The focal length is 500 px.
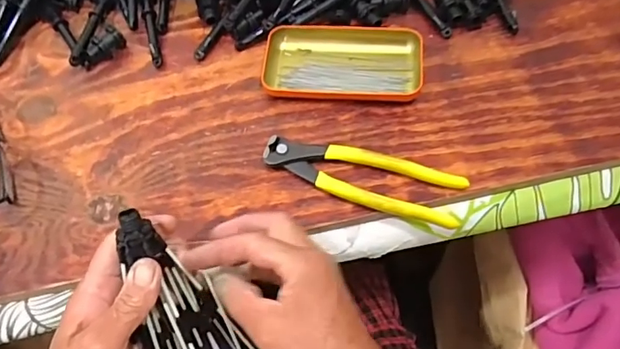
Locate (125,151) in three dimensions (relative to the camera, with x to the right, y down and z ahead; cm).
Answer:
(-16.7, -2.1, 45.2)

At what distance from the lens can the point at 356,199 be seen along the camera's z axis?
15.84 inches

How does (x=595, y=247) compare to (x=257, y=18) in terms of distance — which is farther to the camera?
(x=595, y=247)

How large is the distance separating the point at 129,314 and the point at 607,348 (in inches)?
23.54

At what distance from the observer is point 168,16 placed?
525 mm

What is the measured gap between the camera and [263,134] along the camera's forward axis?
1.476 ft

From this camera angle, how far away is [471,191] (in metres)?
0.412

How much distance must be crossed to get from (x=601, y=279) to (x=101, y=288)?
2.115 ft

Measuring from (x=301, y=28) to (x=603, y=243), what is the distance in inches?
19.34

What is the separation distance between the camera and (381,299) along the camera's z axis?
0.613 meters

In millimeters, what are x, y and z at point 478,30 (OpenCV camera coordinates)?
(168, -143, 496)

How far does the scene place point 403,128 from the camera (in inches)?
17.54

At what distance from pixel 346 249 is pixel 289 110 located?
138 mm

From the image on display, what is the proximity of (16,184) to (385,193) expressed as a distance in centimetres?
32.4

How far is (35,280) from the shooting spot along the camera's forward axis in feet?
1.305

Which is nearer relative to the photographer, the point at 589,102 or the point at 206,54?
the point at 589,102

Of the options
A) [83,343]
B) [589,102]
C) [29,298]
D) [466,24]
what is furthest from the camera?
[466,24]

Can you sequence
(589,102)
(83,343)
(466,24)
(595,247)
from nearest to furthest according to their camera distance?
(83,343) → (589,102) → (466,24) → (595,247)

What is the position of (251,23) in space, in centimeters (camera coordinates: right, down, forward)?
(-5.8, -15.1, 49.8)

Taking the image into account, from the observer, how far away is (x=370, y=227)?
0.416 m

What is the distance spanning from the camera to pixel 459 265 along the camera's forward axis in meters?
0.906

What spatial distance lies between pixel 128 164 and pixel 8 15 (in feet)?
0.720

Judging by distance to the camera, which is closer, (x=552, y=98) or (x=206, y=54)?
(x=552, y=98)
